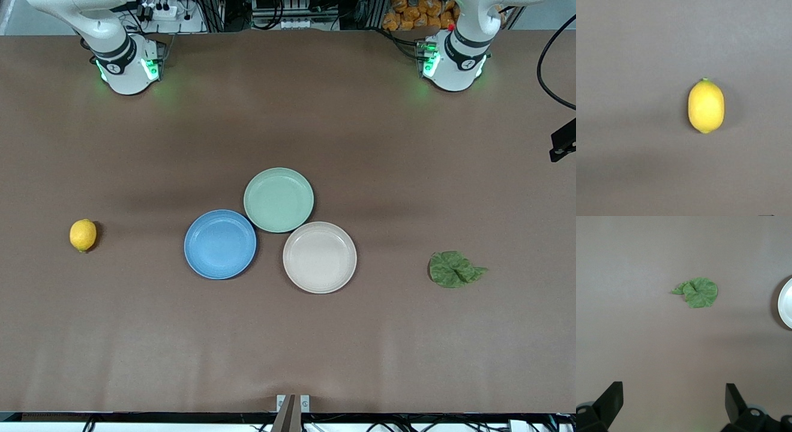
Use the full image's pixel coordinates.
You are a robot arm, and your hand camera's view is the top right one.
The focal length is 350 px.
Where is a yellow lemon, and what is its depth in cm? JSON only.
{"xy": [707, 106], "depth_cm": 56.7}
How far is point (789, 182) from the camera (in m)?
0.630
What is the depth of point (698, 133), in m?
0.629
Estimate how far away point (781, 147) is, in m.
0.625
